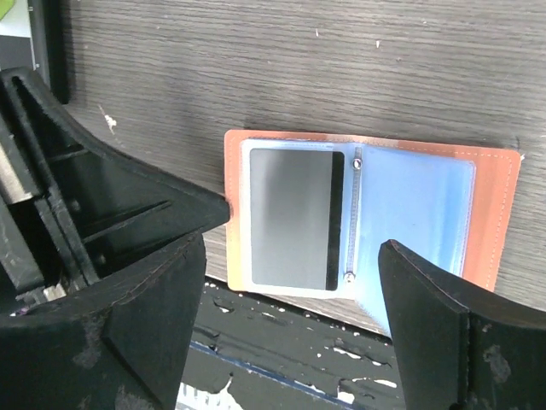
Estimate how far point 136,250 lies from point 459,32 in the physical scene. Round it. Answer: approximately 0.20 m
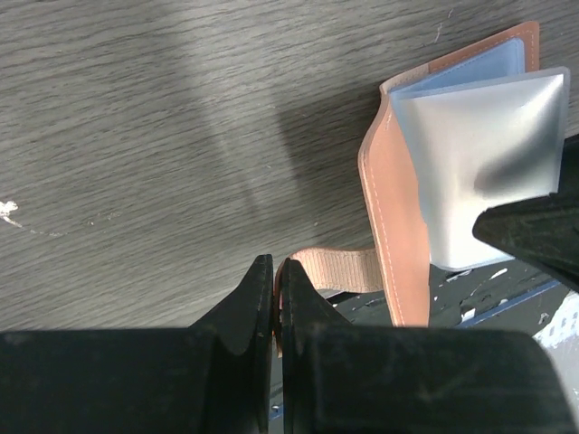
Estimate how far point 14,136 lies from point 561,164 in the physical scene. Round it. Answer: approximately 0.21 m
